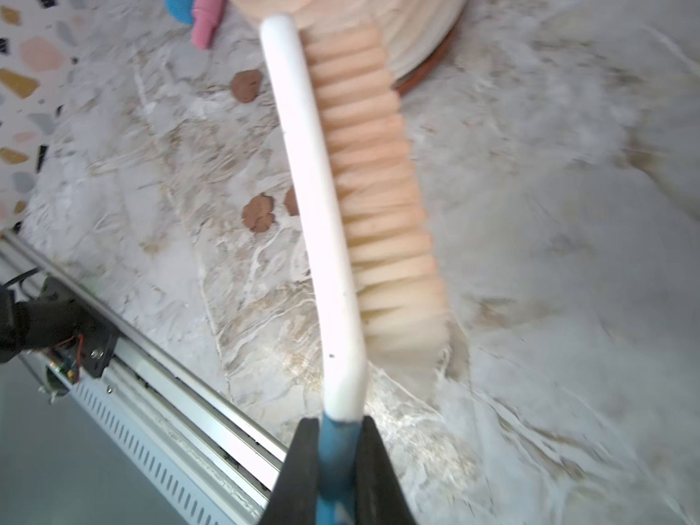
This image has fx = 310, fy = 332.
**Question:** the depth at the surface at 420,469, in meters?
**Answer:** Roughly 0.259 m from the viewpoint.

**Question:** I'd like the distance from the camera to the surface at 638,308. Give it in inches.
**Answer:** It's roughly 8.8 in from the lens.

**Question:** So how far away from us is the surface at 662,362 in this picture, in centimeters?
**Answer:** Around 21.5 cm.

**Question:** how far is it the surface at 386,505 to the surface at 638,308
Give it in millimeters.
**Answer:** 252 mm or so.

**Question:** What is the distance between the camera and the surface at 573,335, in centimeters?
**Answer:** 23.3 cm from the camera.

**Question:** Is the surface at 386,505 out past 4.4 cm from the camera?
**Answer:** yes

